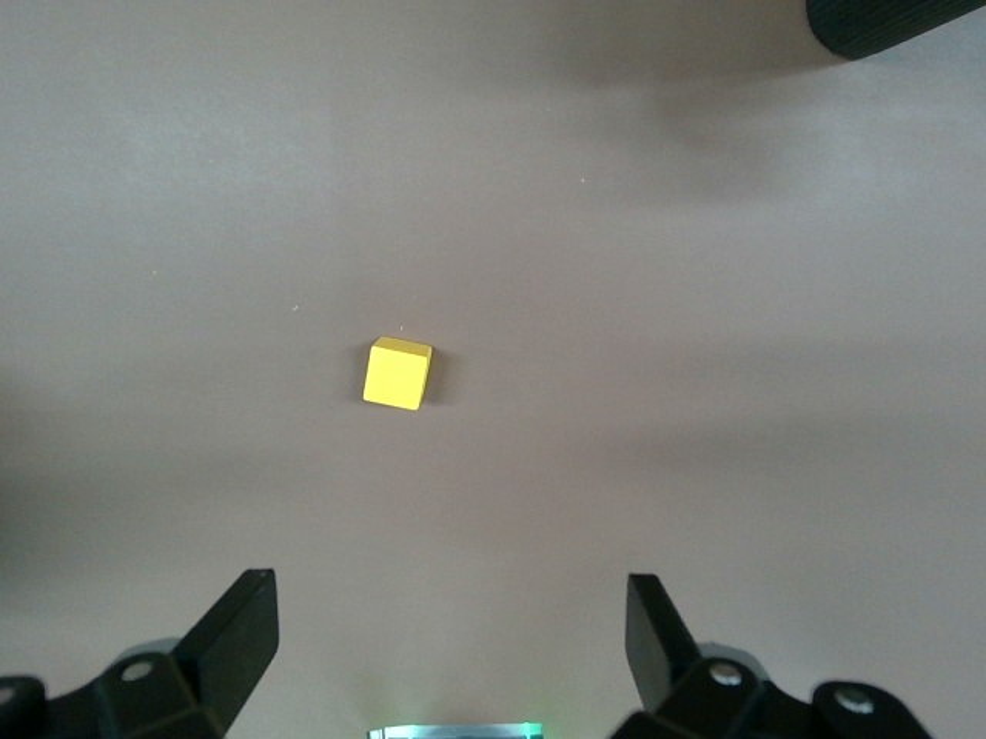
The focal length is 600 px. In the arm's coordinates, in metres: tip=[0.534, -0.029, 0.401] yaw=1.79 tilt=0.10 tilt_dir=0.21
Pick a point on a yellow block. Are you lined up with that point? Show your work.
Yellow block: pixel (398, 365)
Going straight down, the gripper lands at: (481, 344)
Error right in the image ≈ -0.071 m
Error up in the image ≈ -0.010 m
Image right, in the arm's axes = (cos(yaw), sin(yaw)) = (cos(1.79), sin(1.79)) = (-0.217, 0.976)
Image up, in the arm's axes = (-sin(yaw), cos(yaw)) = (-0.976, -0.217)
Move = error right × image right + error up × image up = -0.071 × (-0.217, 0.976) + (-0.010) × (-0.976, -0.217) = (0.025, -0.067) m
Target = tip + move = (0.534, -0.029) + (0.025, -0.067) = (0.559, -0.096) m
Length of the move = √(0.025² + (-0.067)²) = 0.072 m
Lined up (within 0.02 m)? 0.072 ≥ 0.02, so no
